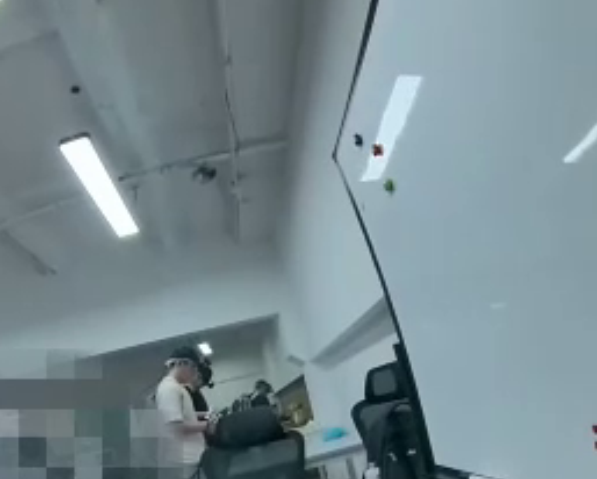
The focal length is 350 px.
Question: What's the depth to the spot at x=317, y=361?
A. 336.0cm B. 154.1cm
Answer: A.

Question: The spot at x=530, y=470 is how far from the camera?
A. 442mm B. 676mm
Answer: A.

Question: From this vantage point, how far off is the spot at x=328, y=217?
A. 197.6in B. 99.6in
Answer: B.

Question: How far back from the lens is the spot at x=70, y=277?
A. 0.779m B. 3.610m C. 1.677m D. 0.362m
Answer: B.

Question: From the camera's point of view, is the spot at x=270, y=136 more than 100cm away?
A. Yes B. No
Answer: A.

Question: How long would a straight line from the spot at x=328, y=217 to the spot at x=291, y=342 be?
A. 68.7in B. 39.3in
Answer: A.

